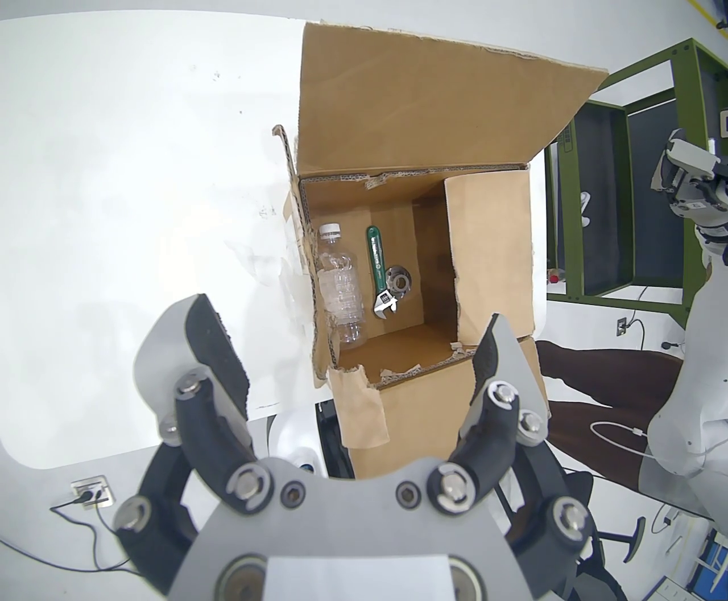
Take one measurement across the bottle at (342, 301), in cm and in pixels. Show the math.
Real size ≈ 18.9 cm
Edge pixels: (328, 224), (351, 347)
Size in the image = √((351 − 328)² + (347 − 224)²) = 125 px
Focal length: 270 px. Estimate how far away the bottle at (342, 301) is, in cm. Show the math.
Depth = focal length × real size / size in the image = 270 × 18.9 / 125 = 40.8 cm
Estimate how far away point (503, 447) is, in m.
0.07
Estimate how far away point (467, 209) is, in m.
0.34
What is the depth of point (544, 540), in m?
0.06
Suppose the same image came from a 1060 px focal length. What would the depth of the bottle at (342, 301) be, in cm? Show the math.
Depth = focal length × real size / size in the image = 1060 × 18.9 / 125 = 160.3 cm
